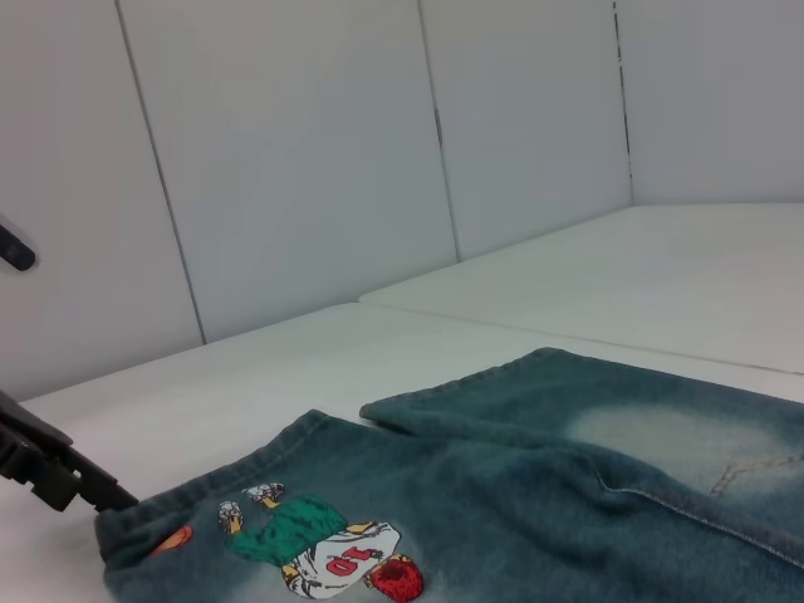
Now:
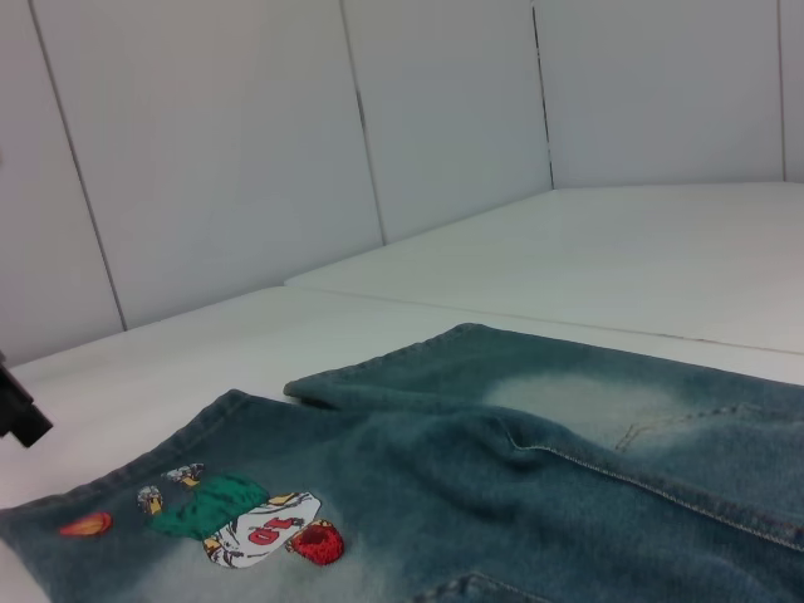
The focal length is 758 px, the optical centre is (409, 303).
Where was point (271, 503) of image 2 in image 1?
[350, 531]
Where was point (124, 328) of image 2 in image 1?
[204, 342]
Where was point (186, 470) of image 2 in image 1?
[266, 489]
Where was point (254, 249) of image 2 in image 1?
[330, 264]
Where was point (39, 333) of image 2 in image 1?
[124, 344]
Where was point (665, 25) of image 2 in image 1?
[756, 39]
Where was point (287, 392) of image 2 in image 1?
[362, 414]
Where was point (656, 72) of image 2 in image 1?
[746, 86]
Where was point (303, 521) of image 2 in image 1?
[382, 554]
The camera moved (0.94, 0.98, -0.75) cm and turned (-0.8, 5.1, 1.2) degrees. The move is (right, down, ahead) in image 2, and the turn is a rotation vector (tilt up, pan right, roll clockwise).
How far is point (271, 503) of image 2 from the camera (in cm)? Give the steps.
Match in image 1: (350, 531)
Lens distortion: small
Corrected for the turn = (350, 531) rotated by (0.8, -5.1, -1.2) degrees = (287, 524)
Parallax in y = 524 - 503 = 21 px
Pixels from centre = 524 - 303 = 221 px
Depth = (focal length * move down - pixels from centre * move ahead) / parallax = (758 * 0.98 - 221 * (-0.75)) / 21 = (742.84 - (-165.75)) / 21 = 908.59 / 21 = 43.3 cm
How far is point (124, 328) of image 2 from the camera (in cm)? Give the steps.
Match in image 1: (204, 342)
Lens distortion: small
Corrected for the turn = (204, 342) rotated by (0.8, -5.1, -1.2) degrees = (131, 337)
Parallax in y = 337 - 328 = 9 px, too small to triangulate
Depth by eye ~ 91.1 cm
